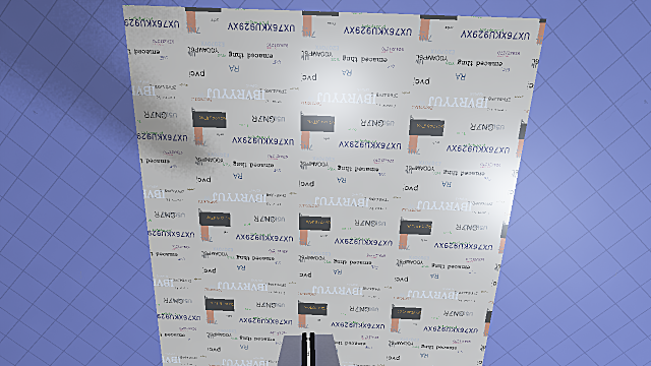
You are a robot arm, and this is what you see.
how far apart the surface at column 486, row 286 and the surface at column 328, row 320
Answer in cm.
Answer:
10.0 centimetres
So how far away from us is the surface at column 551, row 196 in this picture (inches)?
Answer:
9.3 inches
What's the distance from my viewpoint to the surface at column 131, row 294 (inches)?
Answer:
10.4 inches
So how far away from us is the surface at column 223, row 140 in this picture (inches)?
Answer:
9.1 inches
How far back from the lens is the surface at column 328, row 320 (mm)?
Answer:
267 millimetres
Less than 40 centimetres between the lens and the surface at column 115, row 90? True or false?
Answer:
true
